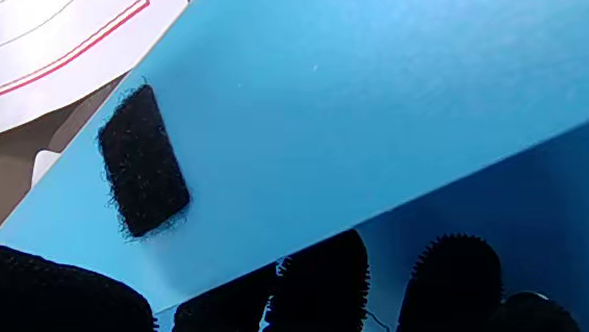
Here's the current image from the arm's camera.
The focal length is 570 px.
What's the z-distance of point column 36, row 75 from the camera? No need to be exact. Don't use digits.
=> Twenty-two centimetres
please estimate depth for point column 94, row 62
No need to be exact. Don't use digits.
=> Twenty-one centimetres
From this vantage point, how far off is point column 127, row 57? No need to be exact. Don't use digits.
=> Nineteen centimetres
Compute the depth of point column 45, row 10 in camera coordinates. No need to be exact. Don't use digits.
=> Twenty-two centimetres
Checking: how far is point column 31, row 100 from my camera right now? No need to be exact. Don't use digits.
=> Twenty-three centimetres
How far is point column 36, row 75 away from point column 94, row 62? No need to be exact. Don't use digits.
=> Four centimetres
